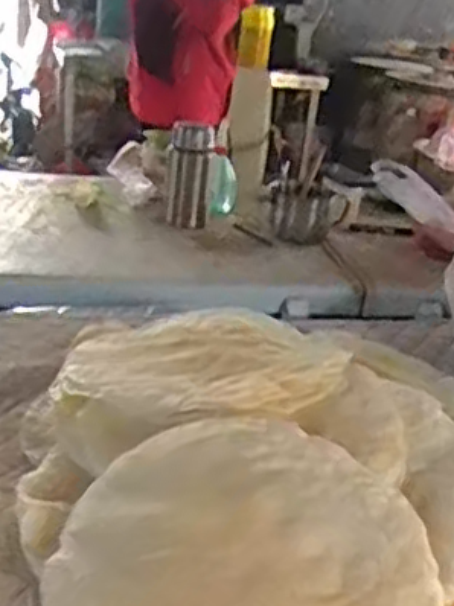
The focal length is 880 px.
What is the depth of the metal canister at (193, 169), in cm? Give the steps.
Endpoints: (194, 123), (184, 229)
Real size ≈ 21.5 cm
Size in the image = sqrt((194 - 184)^2 + (229 - 123)^2) = 106 px
Distance = focal length * real size / size in the image = 880 * 21.5 / 106 = 178.5 cm
